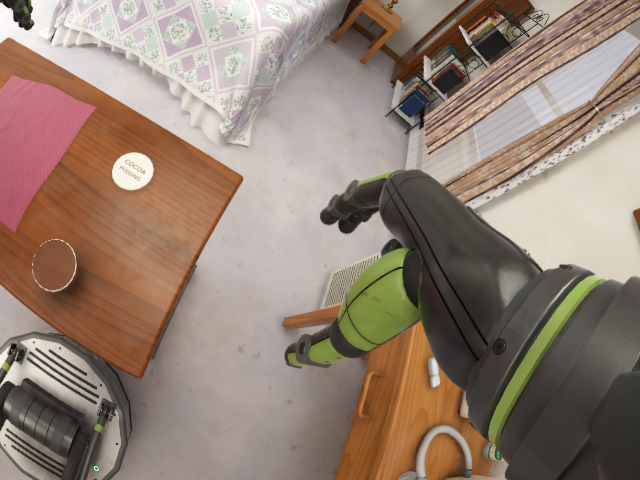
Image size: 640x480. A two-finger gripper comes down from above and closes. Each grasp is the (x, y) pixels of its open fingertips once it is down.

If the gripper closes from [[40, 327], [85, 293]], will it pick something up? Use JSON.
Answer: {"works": false, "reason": "slips"}

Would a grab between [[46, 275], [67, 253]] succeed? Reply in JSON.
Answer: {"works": false, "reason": "too_narrow"}

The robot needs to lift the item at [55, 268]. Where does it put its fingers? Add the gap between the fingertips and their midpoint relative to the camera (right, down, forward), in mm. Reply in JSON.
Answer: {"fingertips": [[44, 297], [77, 244]], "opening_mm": 88, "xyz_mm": [-346, 41, 273]}

